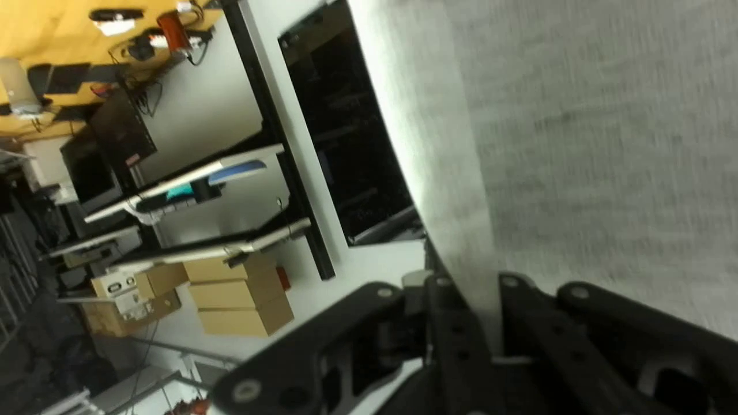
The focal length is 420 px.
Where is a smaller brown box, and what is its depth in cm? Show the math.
Position in the image: (165, 277)
Endpoints: (156, 266), (166, 292)
Span in the image = √((166 - 156)² + (292 - 266)²) = 28 px
Real span ≈ 15.2 cm
Depth = focal length × real span / span in the image = 420 × 15.2 / 28 = 228.0 cm
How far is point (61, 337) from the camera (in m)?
4.423
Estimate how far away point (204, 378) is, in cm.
348.3
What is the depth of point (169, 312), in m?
3.601
